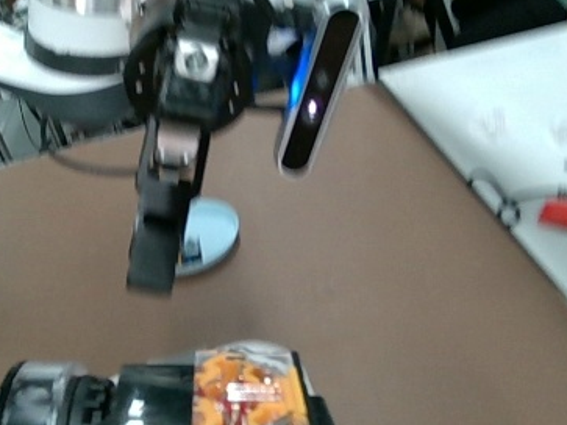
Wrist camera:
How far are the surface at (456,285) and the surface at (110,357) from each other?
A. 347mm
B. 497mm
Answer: B
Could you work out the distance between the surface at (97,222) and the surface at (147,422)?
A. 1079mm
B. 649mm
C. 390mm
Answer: A
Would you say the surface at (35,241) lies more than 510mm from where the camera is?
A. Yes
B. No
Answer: A
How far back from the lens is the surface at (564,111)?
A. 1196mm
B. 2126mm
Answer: A
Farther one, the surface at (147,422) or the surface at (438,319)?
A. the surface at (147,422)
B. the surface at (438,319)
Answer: B
